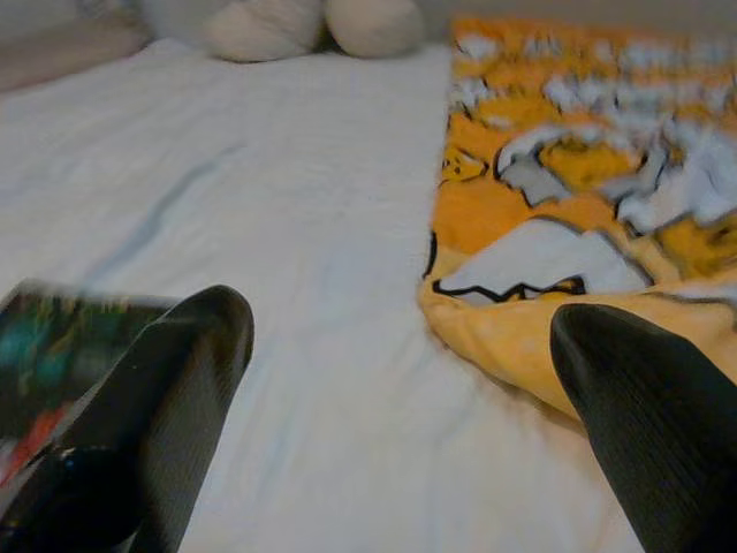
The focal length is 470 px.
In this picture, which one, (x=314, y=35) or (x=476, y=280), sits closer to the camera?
(x=476, y=280)

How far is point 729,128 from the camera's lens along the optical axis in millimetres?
599

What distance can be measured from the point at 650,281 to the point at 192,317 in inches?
13.44

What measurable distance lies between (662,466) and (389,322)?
0.272 metres

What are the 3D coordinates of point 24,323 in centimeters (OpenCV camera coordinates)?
(-24.0, 3.4, 32.6)

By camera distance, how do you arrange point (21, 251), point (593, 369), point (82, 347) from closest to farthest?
point (593, 369) < point (82, 347) < point (21, 251)

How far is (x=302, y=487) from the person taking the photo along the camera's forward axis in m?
0.239

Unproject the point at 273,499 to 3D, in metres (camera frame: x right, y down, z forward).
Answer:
(-0.047, 0.114, 0.235)

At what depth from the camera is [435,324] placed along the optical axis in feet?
1.048

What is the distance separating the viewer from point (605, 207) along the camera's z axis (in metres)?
0.424

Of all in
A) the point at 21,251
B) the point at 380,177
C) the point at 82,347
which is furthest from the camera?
the point at 380,177

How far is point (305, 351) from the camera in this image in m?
0.315

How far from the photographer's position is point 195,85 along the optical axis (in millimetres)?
916

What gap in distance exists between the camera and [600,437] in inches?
3.34

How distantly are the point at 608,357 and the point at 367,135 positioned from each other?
0.639 m

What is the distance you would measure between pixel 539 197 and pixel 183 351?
0.445 meters

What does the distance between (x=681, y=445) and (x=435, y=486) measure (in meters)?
0.195

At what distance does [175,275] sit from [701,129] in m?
0.659

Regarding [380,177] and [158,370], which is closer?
[158,370]

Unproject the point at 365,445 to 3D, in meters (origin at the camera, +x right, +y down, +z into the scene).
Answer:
(0.000, 0.095, 0.258)

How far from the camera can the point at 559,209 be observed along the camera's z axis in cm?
42.8

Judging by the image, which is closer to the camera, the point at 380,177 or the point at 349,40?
the point at 380,177

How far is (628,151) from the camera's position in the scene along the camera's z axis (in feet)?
1.768
